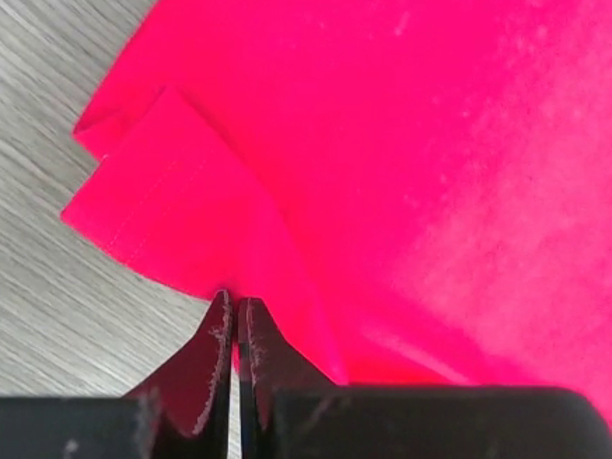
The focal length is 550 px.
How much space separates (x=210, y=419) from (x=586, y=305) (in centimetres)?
21.9

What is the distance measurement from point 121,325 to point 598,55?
204 mm

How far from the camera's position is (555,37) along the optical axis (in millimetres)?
209

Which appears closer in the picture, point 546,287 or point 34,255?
point 34,255

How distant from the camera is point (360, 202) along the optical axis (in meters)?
0.207

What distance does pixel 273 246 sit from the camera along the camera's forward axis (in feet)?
0.660

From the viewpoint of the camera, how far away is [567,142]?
0.728 feet

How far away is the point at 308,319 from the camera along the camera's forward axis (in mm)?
211

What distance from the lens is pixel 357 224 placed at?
0.686ft

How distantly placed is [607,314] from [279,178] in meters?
0.158

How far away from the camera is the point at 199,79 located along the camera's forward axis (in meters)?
0.181

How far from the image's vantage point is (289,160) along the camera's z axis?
196 mm

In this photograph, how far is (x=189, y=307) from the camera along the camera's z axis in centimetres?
20.2

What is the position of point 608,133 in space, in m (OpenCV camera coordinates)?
(0.117, -0.037, 0.226)

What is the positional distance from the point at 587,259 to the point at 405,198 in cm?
8.8

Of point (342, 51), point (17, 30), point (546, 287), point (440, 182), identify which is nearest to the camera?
point (17, 30)

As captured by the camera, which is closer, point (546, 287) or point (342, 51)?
point (342, 51)

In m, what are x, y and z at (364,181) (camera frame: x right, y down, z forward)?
(0.021, -0.018, 0.205)

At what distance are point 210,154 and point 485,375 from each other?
0.490 feet

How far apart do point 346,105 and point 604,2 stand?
0.334 feet

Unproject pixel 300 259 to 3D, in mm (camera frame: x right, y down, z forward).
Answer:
(-2, 11, 207)

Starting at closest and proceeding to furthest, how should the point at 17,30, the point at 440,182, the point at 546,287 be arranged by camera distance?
the point at 17,30 < the point at 440,182 < the point at 546,287
